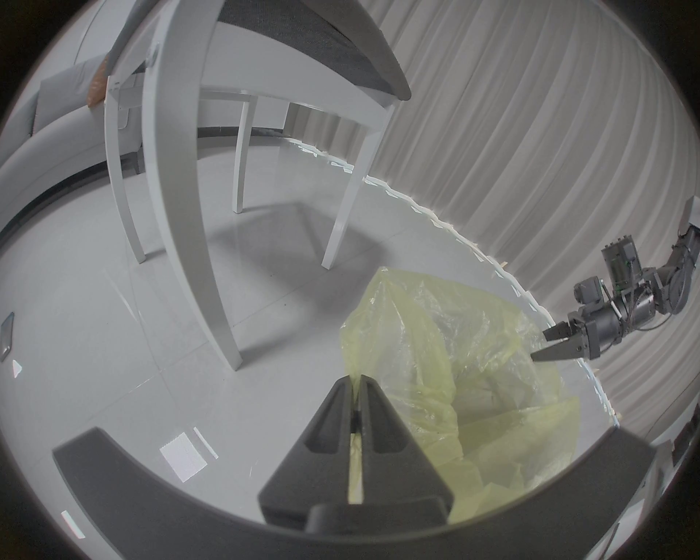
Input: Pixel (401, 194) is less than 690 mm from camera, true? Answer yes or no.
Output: no
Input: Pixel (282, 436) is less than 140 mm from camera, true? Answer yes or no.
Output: no
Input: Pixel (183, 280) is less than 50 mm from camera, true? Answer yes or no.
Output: no
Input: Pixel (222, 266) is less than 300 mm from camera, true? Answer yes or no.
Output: no
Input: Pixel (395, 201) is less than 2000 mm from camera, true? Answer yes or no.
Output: yes
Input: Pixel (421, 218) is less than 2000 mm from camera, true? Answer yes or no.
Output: yes
